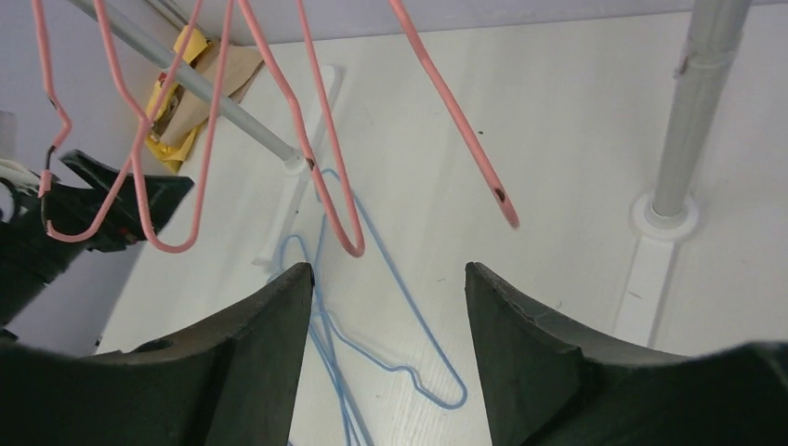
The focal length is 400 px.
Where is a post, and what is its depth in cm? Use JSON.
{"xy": [699, 85], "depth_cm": 22.4}
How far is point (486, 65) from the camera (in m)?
0.585
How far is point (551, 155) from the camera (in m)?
0.497
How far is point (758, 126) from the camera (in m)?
0.415
